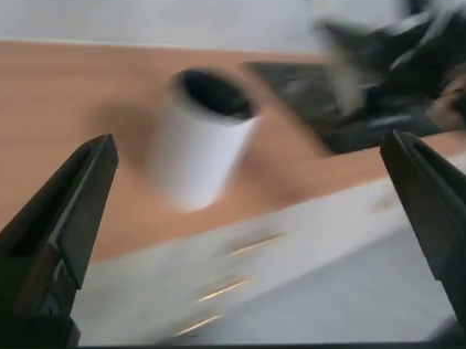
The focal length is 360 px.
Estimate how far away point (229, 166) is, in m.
0.616
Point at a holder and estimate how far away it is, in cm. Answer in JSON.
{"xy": [198, 138], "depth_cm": 54.6}
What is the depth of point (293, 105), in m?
1.096
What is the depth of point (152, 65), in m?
0.969
